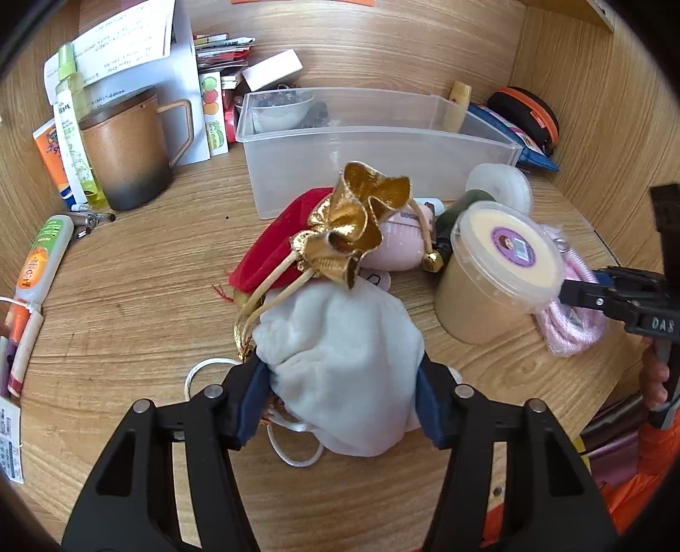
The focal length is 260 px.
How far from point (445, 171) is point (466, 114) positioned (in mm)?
123

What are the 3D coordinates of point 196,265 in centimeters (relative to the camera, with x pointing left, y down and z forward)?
(9.7, -1.0, 16.0)

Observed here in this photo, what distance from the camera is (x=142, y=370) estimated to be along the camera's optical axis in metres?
0.110

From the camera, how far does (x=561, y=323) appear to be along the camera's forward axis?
0.129 metres

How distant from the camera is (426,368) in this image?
89 millimetres

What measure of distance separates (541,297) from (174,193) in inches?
11.43

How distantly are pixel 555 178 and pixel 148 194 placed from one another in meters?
0.582

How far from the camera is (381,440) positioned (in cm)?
8.4

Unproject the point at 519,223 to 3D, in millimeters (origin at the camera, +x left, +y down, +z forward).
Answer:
(-103, -32, 125)

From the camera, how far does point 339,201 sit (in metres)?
0.087

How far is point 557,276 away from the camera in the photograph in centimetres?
10.1

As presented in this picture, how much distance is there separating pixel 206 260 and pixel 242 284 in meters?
0.079

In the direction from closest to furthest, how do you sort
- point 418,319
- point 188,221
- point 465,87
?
point 418,319, point 188,221, point 465,87

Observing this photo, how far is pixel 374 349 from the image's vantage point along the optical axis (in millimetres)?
84

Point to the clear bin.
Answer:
[373,143]

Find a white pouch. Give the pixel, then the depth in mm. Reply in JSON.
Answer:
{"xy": [340, 364], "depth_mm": 82}

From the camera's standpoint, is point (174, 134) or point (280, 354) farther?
point (174, 134)

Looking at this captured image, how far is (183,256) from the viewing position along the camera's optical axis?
16.3 cm

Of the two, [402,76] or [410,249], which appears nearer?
[410,249]
